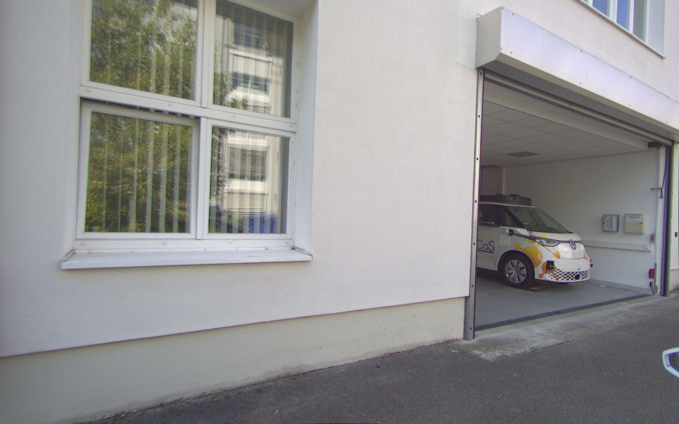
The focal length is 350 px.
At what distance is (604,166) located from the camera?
27.5 feet

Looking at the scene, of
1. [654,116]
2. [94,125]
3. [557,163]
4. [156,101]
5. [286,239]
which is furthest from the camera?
[557,163]

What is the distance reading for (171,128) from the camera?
125 inches

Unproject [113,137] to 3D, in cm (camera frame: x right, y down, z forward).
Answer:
(-465, -150, 708)

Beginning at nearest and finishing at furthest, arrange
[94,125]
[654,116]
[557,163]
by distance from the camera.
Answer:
[654,116]
[94,125]
[557,163]

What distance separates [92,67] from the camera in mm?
2651

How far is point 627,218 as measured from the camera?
790 centimetres

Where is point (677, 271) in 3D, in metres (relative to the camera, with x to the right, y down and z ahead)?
(7.90, 1.29, 8.20)

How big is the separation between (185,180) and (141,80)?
0.82m

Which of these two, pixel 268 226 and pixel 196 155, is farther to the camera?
pixel 268 226

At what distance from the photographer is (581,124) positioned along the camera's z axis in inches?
250

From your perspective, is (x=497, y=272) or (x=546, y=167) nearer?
(x=497, y=272)

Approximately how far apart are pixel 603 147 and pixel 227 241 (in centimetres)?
881

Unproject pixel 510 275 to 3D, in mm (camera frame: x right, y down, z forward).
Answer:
(3703, 1280, 7641)

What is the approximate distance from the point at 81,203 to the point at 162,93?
103cm

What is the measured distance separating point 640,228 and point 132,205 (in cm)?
973

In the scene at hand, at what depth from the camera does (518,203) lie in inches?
330

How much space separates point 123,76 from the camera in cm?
274

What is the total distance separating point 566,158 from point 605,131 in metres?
2.49

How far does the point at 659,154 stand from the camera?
24.9ft

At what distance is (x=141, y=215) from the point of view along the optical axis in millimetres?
2828

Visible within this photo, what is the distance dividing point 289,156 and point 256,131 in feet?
1.58

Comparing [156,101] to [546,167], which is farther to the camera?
[546,167]
